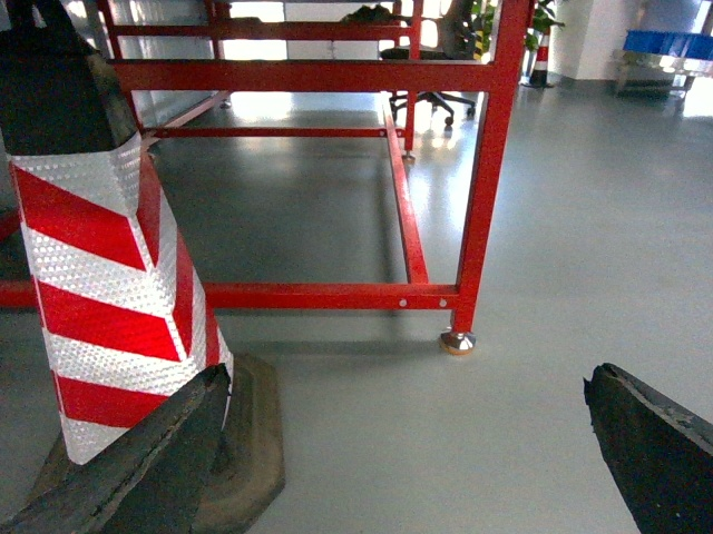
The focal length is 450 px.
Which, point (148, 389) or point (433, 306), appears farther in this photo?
point (433, 306)

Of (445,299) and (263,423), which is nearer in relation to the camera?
(263,423)

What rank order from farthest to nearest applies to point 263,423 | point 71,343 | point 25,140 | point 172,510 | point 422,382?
point 422,382 > point 263,423 > point 71,343 > point 25,140 > point 172,510

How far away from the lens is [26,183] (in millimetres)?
456

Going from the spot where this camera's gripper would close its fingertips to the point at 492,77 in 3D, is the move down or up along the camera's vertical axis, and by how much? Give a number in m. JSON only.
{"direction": "up", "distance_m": 0.321}

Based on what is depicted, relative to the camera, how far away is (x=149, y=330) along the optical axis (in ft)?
1.798

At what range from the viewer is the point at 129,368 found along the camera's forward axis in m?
0.562

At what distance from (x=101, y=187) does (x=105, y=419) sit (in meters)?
0.309

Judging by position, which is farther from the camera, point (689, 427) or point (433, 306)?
point (433, 306)

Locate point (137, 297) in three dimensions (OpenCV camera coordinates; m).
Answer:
(-0.266, 0.025, 0.528)

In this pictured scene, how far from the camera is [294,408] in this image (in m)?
0.828

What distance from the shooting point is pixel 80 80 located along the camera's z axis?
0.436m

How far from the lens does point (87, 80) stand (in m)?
0.438

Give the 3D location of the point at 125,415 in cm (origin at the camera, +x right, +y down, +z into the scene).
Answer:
(-31.2, 18.3, 58.6)

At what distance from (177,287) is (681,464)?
58.8 cm

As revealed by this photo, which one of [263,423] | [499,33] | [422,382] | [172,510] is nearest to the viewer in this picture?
[172,510]

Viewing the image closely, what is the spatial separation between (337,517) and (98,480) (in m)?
0.670

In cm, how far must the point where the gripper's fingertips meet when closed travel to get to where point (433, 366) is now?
85.1

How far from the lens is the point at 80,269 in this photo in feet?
1.641

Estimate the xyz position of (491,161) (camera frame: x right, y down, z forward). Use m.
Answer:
(0.216, -0.193, 0.746)

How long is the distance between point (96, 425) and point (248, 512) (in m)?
0.241

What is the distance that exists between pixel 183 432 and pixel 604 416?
84 millimetres

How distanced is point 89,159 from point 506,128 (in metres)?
0.587

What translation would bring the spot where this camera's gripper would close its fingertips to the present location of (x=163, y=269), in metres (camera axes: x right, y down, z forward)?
(-0.254, -0.032, 0.447)

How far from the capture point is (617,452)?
3.55 inches

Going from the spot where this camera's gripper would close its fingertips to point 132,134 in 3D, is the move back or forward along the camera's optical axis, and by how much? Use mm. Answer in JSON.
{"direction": "forward", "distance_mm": 415}

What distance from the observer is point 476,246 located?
836 millimetres
